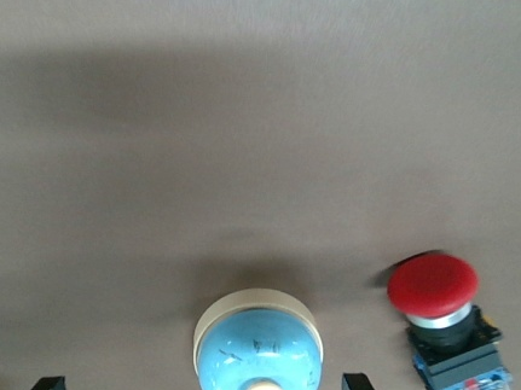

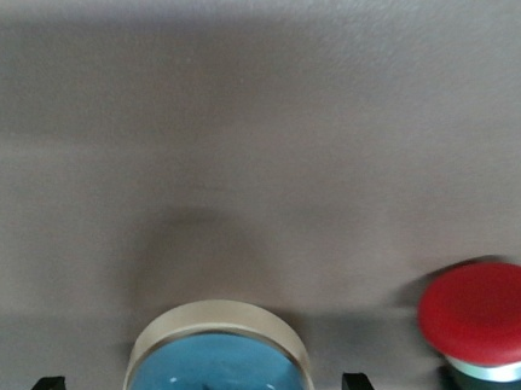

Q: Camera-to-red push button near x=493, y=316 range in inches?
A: about 5.0 inches
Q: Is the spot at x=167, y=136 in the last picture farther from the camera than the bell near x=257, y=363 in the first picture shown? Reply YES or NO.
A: NO
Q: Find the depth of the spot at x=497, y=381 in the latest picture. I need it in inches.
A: about 5.0 inches
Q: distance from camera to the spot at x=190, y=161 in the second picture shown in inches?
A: about 5.3 inches
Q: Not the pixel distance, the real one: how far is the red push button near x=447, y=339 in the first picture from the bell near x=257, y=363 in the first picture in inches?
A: about 3.4 inches
